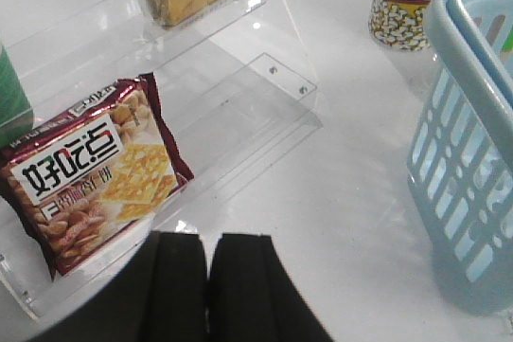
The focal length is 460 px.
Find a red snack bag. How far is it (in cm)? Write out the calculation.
Pixel: (99, 167)
Edge pixels: (21, 219), (161, 119)
Size in the image = √((161 − 21)² + (219 − 119)²) = 172 px
Actual size ≈ 13.5 cm
Distance = focal length × actual size ÷ size in the image = 460 × 13.5 ÷ 172 = 36.1 cm
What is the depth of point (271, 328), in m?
0.080
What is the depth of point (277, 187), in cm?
45.6
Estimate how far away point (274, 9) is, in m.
0.633
